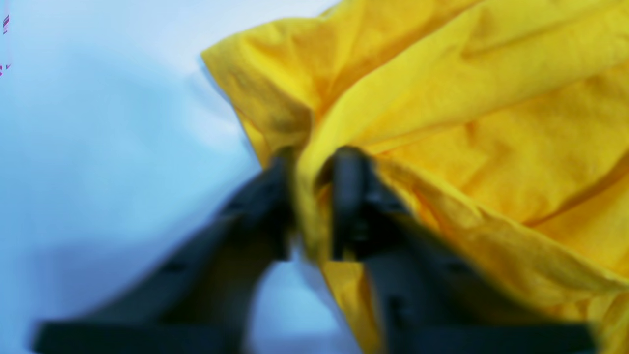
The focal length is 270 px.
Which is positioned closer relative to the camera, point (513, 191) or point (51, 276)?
point (513, 191)

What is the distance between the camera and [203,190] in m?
0.144

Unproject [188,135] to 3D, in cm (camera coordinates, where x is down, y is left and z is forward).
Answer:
(-2.4, 7.1, 14.3)

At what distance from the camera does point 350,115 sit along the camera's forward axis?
4.19 inches

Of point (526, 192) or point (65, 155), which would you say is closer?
point (526, 192)

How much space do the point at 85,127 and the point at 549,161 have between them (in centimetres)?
24.4

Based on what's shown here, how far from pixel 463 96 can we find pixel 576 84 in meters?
0.048

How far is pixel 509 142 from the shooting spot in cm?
11.2

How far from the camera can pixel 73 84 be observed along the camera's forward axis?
15.9 cm

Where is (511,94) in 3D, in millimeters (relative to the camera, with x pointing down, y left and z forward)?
(-34, -76, 106)

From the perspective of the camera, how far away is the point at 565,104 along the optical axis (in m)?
0.108

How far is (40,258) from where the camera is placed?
18.2 cm

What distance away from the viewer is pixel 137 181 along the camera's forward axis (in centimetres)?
15.4

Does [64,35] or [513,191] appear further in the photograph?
[64,35]

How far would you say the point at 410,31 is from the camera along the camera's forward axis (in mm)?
109

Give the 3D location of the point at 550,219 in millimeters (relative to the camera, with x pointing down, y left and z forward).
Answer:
(17, -97, 112)

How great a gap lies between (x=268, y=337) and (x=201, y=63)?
148 millimetres

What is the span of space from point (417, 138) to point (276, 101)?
2.45 inches

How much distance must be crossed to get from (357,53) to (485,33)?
0.164ft

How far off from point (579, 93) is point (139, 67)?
0.692 feet

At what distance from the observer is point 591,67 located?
10.0cm
